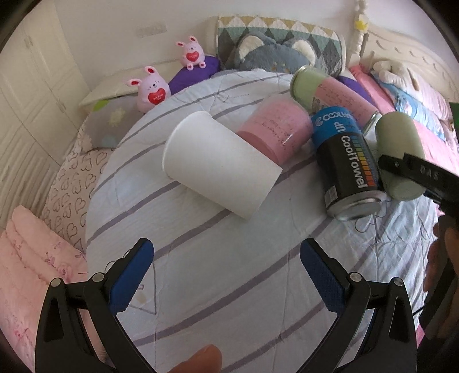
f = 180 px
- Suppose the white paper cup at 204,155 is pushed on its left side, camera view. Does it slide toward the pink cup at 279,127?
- yes
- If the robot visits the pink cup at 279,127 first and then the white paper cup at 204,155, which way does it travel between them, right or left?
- left
